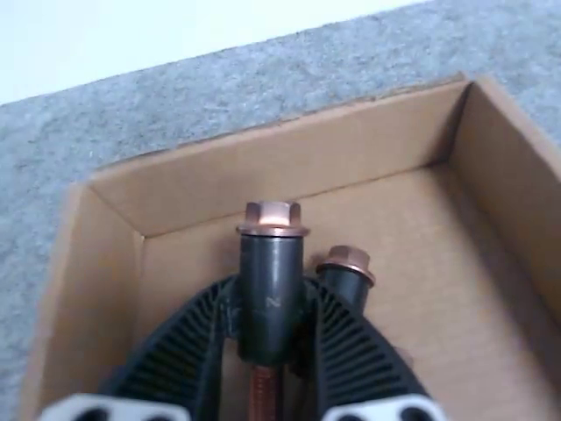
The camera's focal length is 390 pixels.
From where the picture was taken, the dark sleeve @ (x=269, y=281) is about 10.6 centimetres away.
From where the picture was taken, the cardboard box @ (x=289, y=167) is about 15.9 centimetres away.
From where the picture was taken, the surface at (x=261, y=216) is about 10.7 centimetres away.
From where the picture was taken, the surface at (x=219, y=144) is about 14.7 centimetres away.
